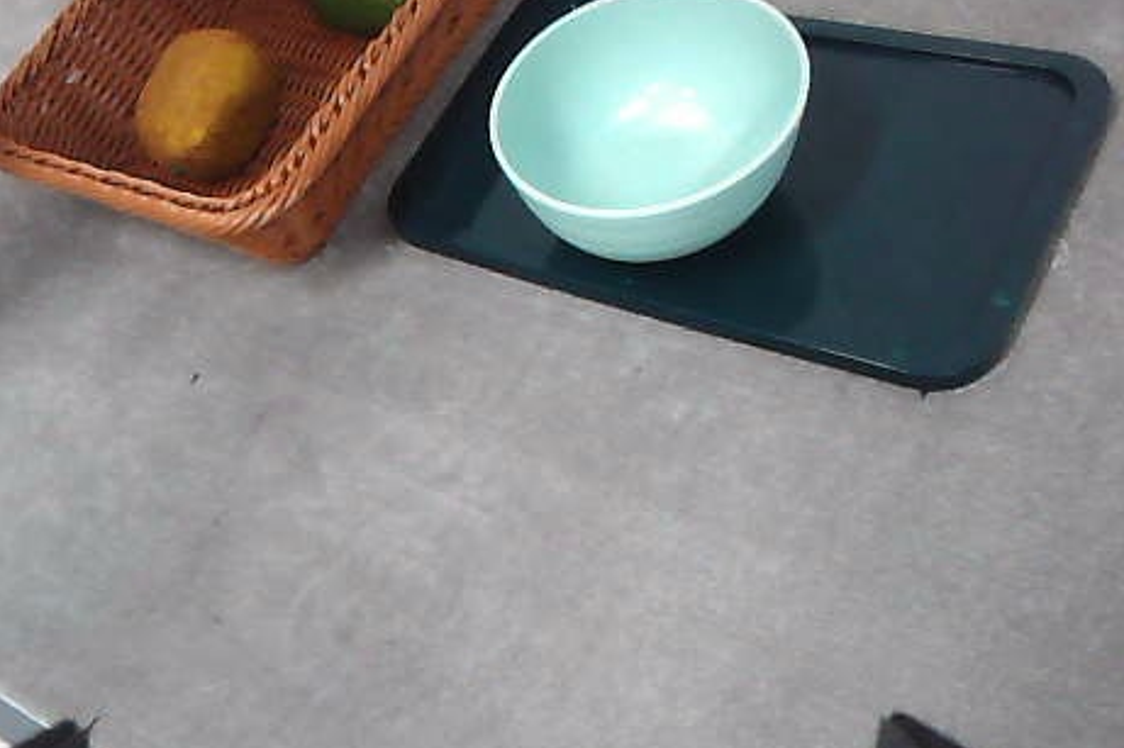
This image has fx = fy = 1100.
Which side of the tray at column 893, row 254 is the bowl at column 644, row 120 on in the image, left or right? -> Left.
To end up at the fruit at column 210, row 96, should the tray at column 893, row 254 be nudged left or right? -> Left.
When the fruit at column 210, row 96 is moved to the tray at column 893, row 254, is the motion up or down in the image? -> Down.
vertically in the picture, does the tray at column 893, row 254 go down or up to reach the bowl at column 644, row 120? -> Up.
Is the fruit at column 210, row 96 too wide to go between the gripper's fingers at their full opening of 2.7 cm? Reply YES or NO. -> YES.
